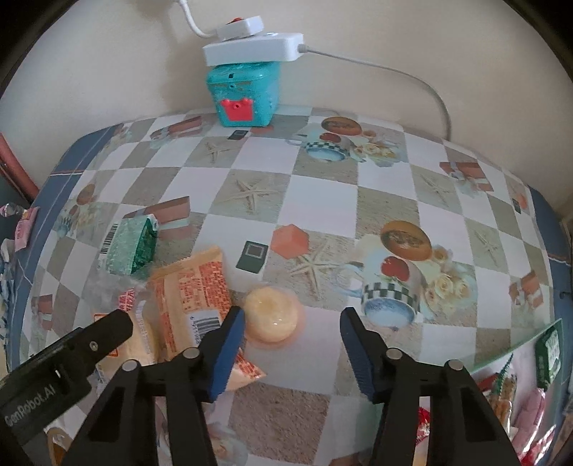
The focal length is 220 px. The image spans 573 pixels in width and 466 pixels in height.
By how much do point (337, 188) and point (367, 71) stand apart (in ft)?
0.61

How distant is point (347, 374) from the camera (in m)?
0.13

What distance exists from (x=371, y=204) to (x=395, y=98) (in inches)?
7.45

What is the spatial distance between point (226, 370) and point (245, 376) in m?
0.05

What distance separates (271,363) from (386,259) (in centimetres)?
12.1

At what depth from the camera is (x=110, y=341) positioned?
0.08 m

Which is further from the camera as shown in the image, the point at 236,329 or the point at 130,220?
the point at 130,220

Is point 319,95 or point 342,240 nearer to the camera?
point 342,240

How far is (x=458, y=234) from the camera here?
18.0 cm

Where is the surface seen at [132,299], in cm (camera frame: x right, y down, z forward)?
(-10.5, 3.1, 11.7)

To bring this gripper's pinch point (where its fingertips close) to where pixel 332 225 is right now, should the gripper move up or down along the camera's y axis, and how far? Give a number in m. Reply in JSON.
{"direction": "up", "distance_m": 0.059}

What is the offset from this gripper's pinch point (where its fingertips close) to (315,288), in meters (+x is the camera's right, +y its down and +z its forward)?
(0.017, -0.010, 0.032)

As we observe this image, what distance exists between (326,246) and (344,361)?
9.0 centimetres

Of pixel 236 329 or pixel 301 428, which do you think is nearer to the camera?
pixel 236 329

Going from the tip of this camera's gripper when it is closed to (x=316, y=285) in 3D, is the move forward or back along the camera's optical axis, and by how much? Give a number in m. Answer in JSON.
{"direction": "forward", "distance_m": 0.034}

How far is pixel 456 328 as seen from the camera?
141mm

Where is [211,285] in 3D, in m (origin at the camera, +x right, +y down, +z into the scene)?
(-0.054, 0.023, 0.144)

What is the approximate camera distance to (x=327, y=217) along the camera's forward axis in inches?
7.41

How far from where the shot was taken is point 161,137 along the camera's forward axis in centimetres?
26.1

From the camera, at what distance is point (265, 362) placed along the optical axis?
0.14m

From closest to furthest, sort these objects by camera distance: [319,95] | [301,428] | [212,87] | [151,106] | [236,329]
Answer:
1. [236,329]
2. [301,428]
3. [212,87]
4. [319,95]
5. [151,106]

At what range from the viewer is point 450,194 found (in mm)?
203

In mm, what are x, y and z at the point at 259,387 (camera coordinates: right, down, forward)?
(-21, 93, 131)

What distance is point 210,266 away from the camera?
0.15 meters

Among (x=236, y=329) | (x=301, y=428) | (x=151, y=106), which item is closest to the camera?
(x=236, y=329)

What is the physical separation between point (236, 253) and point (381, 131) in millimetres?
245

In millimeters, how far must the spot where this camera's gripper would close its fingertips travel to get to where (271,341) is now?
23
